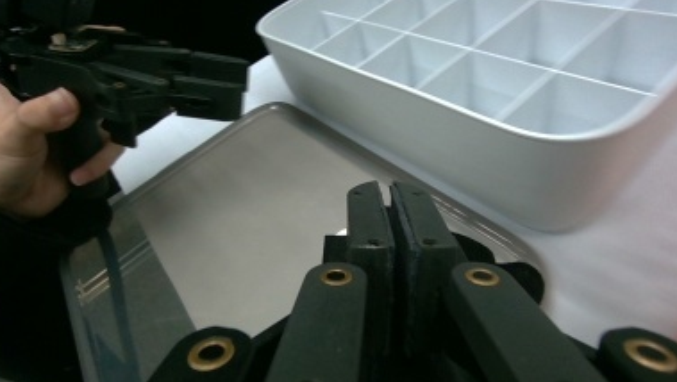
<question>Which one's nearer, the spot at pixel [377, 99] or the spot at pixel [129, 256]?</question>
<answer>spot at pixel [377, 99]</answer>
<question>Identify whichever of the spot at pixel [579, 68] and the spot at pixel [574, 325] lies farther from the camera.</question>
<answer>spot at pixel [579, 68]</answer>
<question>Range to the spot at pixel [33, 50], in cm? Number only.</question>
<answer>21.3</answer>
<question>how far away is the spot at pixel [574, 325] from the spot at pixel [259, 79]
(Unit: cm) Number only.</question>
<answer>38.3</answer>
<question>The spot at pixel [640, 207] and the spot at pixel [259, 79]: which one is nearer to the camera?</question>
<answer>spot at pixel [640, 207]</answer>
